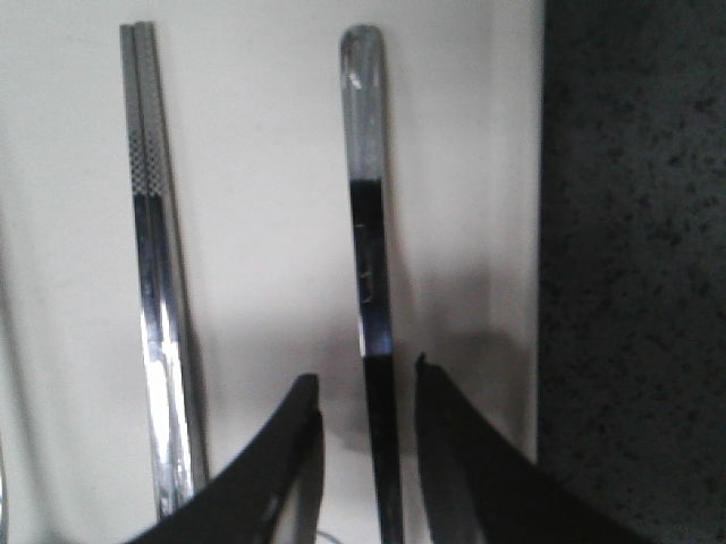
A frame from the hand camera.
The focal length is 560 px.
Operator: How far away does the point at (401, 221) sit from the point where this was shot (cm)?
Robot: 12.8 centimetres
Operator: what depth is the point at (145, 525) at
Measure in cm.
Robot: 14.6 centimetres
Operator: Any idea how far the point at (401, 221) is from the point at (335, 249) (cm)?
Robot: 1.7 centimetres
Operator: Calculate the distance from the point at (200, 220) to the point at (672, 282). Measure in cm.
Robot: 10.8 centimetres
